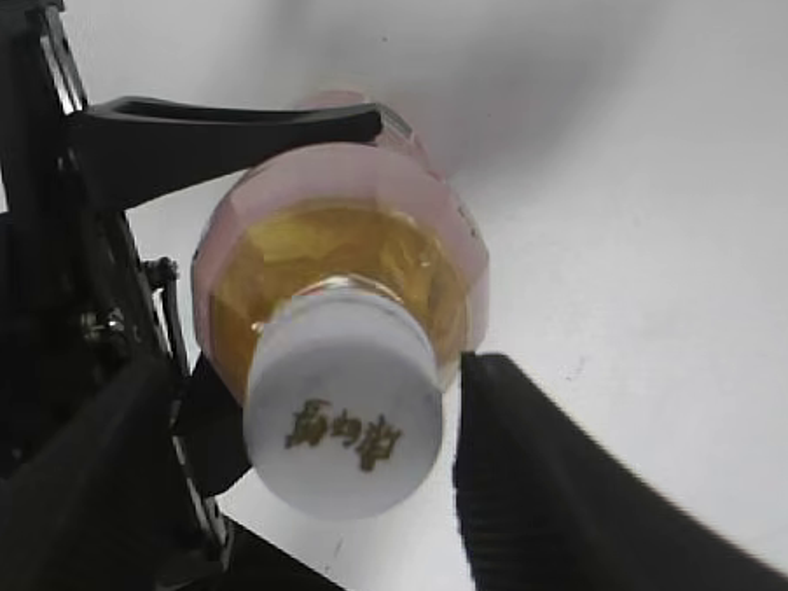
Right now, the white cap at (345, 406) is 1 cm from the gripper tips.
